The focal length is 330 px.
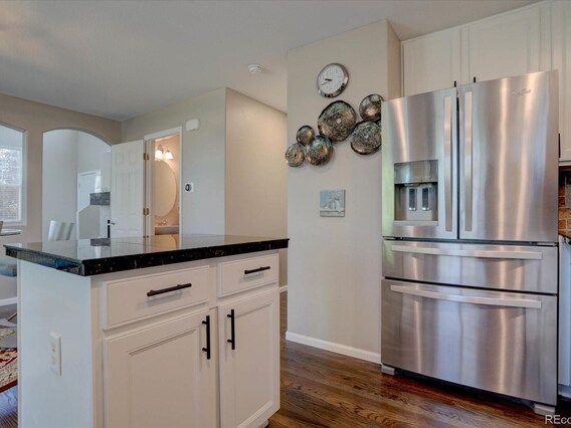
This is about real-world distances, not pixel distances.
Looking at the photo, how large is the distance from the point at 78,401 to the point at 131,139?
15.0ft

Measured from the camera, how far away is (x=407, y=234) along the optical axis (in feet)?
6.84

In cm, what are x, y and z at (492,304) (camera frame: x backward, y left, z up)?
(-181, -116, -51)

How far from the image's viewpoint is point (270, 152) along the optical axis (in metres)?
4.35

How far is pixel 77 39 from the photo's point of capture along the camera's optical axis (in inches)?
106

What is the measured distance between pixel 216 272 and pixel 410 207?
1.41 m

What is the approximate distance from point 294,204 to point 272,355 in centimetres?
149

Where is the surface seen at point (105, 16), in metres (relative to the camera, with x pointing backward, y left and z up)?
(-2.37, 1.31, 1.43)

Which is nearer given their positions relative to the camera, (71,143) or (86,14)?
(86,14)

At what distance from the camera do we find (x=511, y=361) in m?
1.78

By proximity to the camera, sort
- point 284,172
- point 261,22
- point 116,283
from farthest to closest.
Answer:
point 284,172 > point 261,22 > point 116,283

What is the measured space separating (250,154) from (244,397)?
3047 mm

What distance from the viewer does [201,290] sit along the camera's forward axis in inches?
50.1

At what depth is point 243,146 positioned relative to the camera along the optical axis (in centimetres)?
396

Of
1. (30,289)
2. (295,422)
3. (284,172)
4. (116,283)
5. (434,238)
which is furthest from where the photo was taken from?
(284,172)

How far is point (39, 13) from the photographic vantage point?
233cm

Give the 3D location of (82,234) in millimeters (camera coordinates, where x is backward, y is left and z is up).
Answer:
(-6016, 3711, -379)

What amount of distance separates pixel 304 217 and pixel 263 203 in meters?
1.53

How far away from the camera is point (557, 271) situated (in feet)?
5.61

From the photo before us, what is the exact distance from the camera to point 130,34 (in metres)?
2.61

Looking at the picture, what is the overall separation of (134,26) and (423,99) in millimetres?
2193

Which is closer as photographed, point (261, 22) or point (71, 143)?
point (261, 22)

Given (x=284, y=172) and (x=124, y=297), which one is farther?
(x=284, y=172)
